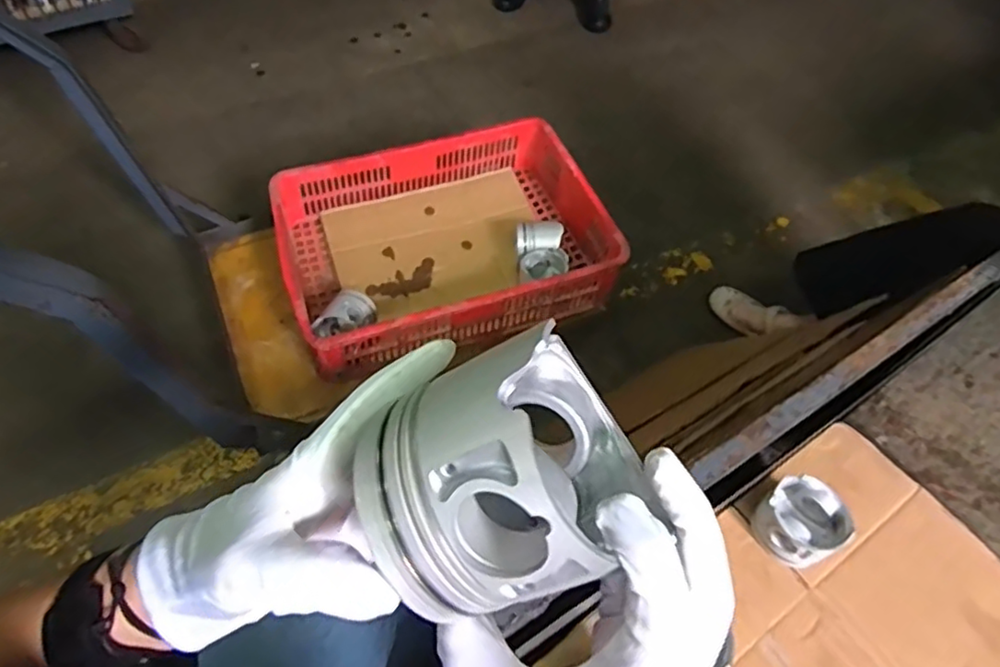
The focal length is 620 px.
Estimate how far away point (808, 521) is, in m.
0.772
